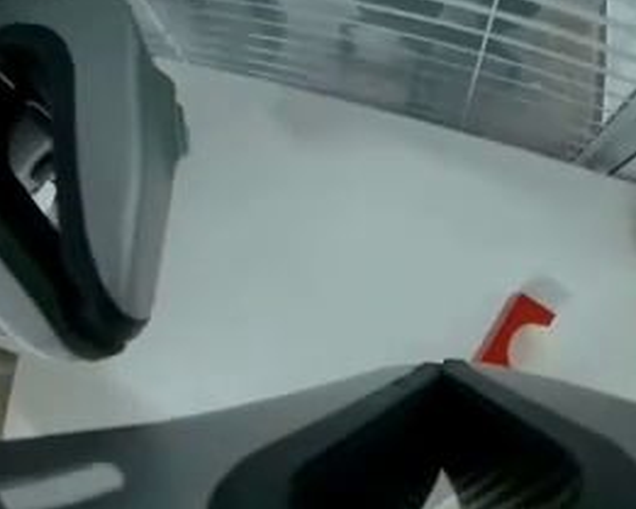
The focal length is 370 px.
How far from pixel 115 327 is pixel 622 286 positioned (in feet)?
1.092

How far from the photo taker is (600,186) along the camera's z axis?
256 mm

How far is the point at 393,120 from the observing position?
31.1cm

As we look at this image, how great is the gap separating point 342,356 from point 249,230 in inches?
5.07

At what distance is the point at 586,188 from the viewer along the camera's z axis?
26.0 cm

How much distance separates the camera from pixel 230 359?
0.313 meters

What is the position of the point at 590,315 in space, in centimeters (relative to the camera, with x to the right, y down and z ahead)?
(21.4, 6.0, 24.6)

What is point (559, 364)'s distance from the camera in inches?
9.79

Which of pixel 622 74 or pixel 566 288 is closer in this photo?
pixel 622 74

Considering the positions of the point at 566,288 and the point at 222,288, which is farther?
the point at 222,288

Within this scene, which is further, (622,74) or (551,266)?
(551,266)

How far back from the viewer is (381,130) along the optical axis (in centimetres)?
31.2

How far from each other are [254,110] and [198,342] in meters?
0.211

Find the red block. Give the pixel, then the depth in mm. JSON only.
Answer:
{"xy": [508, 327], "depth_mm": 254}

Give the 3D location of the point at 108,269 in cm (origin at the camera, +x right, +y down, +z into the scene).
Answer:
(-5.0, 0.5, 9.0)

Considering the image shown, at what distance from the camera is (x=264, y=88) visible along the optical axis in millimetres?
348

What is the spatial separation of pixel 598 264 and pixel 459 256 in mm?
122

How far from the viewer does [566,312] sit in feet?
0.828
